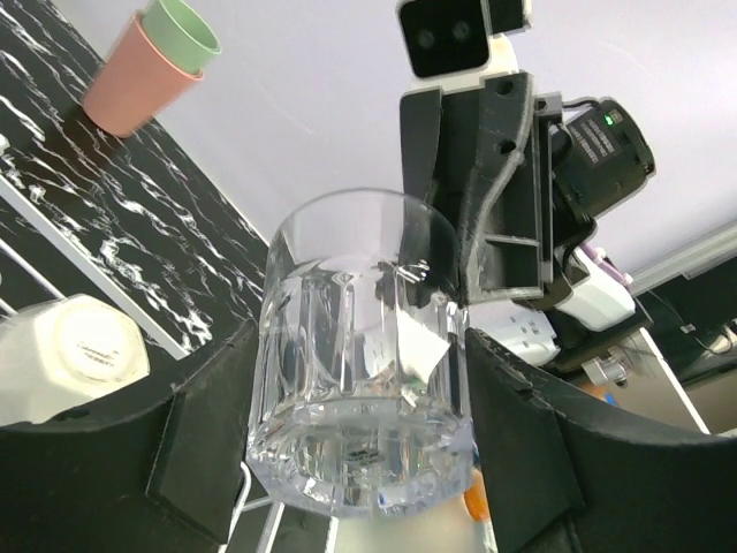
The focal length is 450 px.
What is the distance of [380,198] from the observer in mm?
162

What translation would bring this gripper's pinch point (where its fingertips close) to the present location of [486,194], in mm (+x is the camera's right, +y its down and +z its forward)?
(46, -52, 21)

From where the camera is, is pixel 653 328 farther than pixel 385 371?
Yes

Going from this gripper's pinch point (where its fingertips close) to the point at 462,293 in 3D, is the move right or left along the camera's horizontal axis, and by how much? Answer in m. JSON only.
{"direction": "right", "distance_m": 0.033}

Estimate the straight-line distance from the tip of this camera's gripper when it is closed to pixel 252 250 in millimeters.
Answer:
553

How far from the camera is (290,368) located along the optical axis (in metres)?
0.123

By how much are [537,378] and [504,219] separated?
0.116 m

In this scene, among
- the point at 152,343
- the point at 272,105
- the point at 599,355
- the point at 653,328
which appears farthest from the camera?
the point at 653,328

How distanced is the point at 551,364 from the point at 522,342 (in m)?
0.061

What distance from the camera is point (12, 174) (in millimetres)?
402

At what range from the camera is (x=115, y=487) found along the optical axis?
6.1 cm

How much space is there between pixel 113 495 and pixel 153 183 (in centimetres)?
57.3

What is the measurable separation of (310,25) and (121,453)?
0.698 m

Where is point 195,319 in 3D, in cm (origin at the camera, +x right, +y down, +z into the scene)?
(-19.4, 4.3, 49.6)

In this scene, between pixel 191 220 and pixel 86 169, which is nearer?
pixel 86 169

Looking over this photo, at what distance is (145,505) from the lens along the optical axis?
7.0 cm

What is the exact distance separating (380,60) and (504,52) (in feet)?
1.577

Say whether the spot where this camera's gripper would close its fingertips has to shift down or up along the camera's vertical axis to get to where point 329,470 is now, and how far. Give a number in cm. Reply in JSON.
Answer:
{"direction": "down", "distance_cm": 3.3}

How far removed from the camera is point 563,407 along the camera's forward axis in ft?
0.275

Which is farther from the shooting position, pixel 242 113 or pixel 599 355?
pixel 242 113

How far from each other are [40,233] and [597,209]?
0.449 meters

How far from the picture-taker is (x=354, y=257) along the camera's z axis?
5.70 inches

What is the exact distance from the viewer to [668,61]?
2.013ft

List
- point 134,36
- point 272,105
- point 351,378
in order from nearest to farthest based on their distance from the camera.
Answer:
point 351,378 → point 134,36 → point 272,105

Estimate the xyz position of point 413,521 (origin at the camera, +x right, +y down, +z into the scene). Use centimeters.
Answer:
(6.2, 34.1, 63.3)

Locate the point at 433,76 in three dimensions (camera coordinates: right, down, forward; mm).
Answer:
(33, -107, 235)

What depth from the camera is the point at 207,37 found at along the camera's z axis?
1.714 feet
